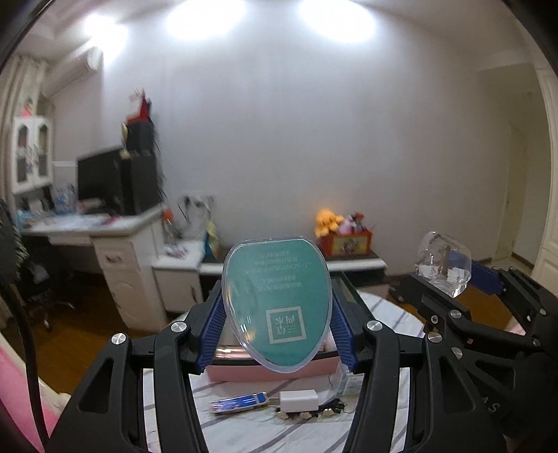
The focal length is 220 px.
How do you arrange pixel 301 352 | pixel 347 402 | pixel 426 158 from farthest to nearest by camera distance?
pixel 426 158 > pixel 347 402 > pixel 301 352

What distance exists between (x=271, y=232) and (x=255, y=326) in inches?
55.01

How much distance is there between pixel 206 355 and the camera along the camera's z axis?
6.5cm

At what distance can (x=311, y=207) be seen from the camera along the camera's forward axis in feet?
4.691

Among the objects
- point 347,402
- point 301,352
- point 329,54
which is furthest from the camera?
point 329,54

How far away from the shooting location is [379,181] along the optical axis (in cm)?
139.7

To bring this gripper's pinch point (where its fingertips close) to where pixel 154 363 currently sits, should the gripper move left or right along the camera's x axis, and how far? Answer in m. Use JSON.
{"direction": "left", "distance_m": 0.036}

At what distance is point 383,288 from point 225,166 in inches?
50.35

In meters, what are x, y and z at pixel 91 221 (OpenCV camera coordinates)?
(-1.133, -0.049, 0.972)

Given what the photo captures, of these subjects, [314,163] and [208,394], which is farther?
[314,163]

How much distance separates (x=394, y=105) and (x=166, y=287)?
2011 mm

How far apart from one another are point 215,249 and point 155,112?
1050 millimetres

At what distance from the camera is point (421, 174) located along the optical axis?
139.4 cm

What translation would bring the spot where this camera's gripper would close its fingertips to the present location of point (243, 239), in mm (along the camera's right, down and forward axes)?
(-212, 31, 1341)

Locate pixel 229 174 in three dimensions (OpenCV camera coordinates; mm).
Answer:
(-287, -355, 1330)

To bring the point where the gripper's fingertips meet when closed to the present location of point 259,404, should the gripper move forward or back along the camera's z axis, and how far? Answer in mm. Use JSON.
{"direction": "forward", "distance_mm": 78}

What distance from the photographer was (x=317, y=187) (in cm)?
138.9

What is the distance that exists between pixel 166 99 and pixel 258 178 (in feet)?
2.889

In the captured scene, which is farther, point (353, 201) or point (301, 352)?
point (353, 201)

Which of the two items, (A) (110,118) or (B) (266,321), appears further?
(A) (110,118)

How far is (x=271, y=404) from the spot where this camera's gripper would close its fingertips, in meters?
0.217

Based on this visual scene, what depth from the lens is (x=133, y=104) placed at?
929mm

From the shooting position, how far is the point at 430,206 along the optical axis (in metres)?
1.480

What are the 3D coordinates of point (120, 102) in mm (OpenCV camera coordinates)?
(-1163, -961, 1092)

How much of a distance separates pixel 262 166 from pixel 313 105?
1.757 ft

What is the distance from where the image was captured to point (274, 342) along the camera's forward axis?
69 mm

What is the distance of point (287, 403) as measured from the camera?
7.77 inches
